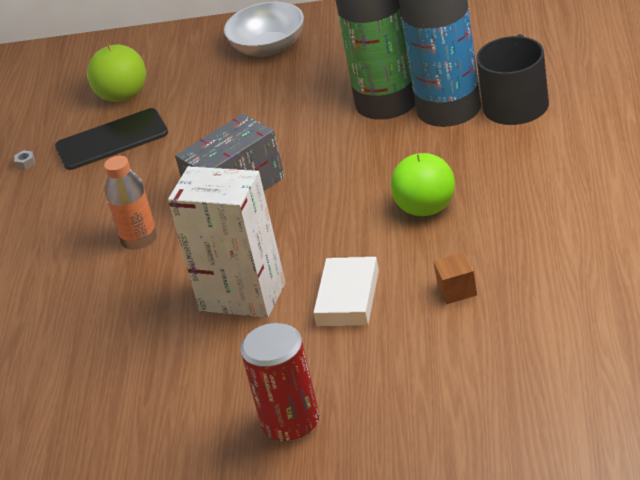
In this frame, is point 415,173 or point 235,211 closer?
point 235,211

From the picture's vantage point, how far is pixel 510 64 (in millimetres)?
2227

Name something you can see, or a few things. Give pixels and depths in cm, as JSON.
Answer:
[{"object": "can", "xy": [280, 381], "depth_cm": 174.0}, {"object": "mug", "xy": [513, 80], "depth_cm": 214.1}]

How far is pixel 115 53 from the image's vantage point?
92.58 inches

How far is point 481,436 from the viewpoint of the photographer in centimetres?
175.8

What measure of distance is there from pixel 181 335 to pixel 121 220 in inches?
7.93

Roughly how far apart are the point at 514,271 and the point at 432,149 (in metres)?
0.28

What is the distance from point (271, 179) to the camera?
7.100 ft

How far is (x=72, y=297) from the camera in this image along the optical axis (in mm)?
2060

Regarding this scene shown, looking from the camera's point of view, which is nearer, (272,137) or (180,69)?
(272,137)

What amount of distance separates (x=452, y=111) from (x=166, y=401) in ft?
1.93

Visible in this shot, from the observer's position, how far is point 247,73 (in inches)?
94.29

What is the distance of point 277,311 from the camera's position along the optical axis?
77.66 inches

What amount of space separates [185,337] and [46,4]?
79.0 centimetres

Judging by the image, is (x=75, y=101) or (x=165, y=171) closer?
(x=165, y=171)

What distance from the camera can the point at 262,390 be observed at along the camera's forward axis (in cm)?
175.2

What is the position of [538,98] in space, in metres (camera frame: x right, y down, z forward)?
(0.288, -0.186, 2.172)

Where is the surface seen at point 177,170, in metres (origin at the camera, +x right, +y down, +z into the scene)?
(-0.193, -0.094, 2.235)
